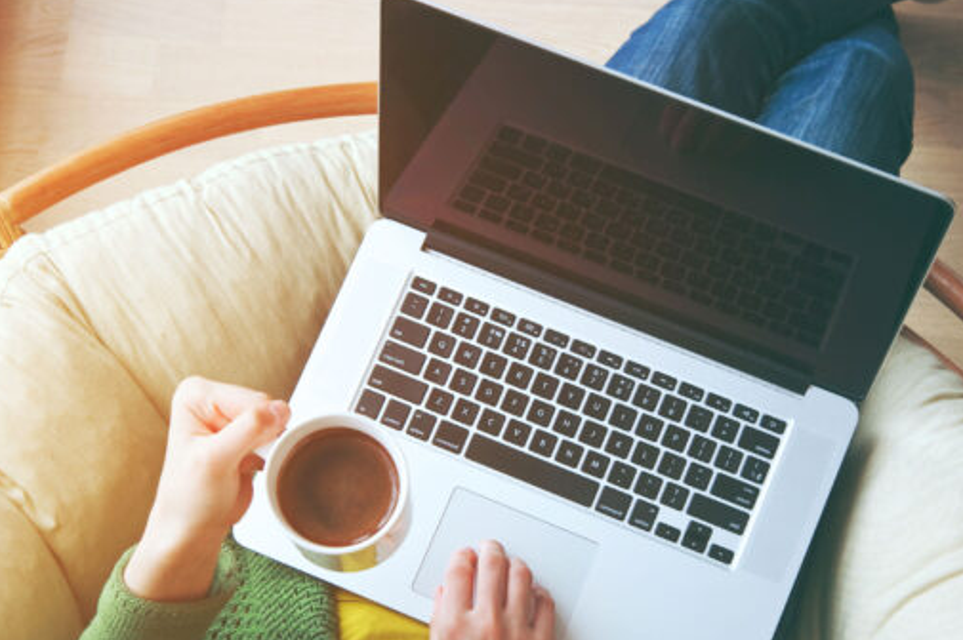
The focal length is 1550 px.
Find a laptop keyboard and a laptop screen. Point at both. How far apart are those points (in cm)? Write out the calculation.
Laptop keyboard: at (573, 418), depth ≈ 102.9 cm
Laptop screen: at (649, 204), depth ≈ 97.8 cm
Difference across the image ≈ 14.3 cm
Depth difference = 102.9 - 97.8 = 5.1 cm
Total distance = √(difference across the image² + depth difference²) = √(14.3² + 5.1²) = 15.2 cm
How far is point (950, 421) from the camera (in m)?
1.017
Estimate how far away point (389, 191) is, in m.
1.035
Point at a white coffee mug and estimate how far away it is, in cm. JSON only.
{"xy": [365, 545], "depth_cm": 86.0}
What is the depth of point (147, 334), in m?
1.063
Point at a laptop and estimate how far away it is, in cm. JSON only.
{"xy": [607, 353], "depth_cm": 103.8}
